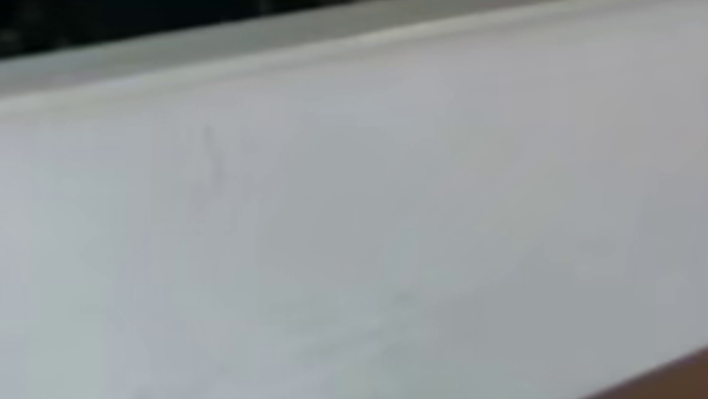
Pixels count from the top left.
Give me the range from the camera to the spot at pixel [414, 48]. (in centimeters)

55.8 cm

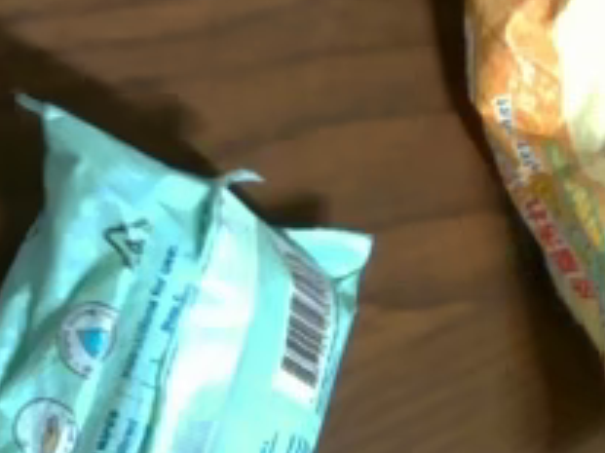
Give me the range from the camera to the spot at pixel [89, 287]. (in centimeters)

15.0 cm

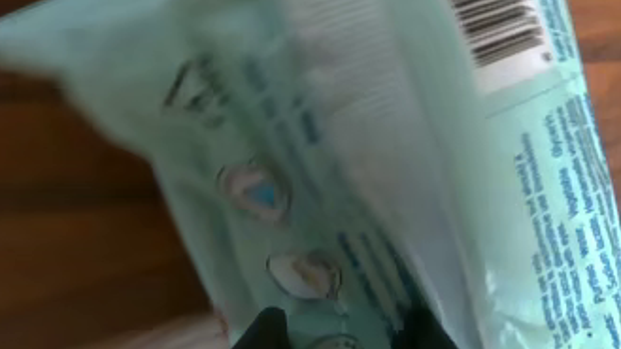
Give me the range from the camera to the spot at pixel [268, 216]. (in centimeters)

9.1 cm

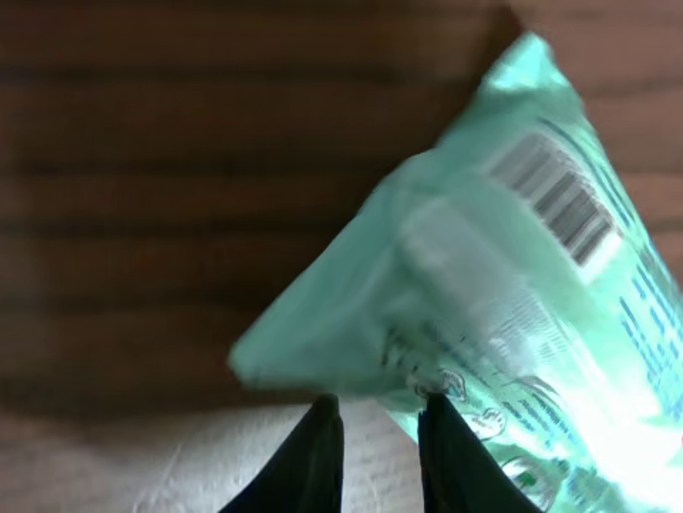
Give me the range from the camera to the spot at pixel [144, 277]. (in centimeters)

9.0 cm

